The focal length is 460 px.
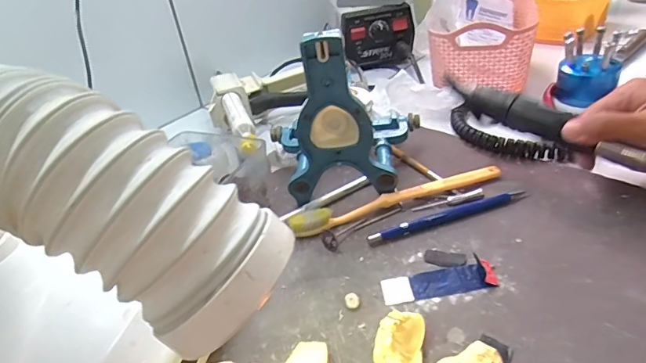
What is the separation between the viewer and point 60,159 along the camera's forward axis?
0.14 metres

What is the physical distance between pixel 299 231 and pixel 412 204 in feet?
0.33

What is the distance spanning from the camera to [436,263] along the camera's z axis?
1.061ft

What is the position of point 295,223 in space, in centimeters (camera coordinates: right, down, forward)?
(-2.2, 3.3, 35.8)

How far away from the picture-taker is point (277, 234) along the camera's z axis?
169mm

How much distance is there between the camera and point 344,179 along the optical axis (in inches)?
16.89

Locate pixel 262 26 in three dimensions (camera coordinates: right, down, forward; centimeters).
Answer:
(-11.5, -29.4, 86.7)

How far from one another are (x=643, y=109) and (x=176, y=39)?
0.52m

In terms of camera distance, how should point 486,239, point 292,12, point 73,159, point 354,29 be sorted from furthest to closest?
1. point 292,12
2. point 354,29
3. point 486,239
4. point 73,159

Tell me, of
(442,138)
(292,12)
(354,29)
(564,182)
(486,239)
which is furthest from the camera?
(292,12)

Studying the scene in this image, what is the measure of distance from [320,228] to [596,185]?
230 millimetres

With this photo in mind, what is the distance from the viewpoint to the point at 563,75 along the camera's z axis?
1.618ft

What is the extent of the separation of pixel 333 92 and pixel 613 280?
22.5cm

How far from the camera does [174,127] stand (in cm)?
63.2

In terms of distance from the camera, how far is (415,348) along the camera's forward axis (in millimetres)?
256

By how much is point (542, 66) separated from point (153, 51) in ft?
1.73

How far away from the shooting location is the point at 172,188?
6.03 inches

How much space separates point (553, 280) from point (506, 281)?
3.0 centimetres

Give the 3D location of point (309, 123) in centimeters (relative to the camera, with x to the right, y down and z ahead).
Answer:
(-1.1, -4.5, 35.2)

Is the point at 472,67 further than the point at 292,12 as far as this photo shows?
No

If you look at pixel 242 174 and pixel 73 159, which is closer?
pixel 73 159

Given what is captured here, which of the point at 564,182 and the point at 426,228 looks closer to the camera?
the point at 426,228

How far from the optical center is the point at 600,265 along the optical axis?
0.31 metres
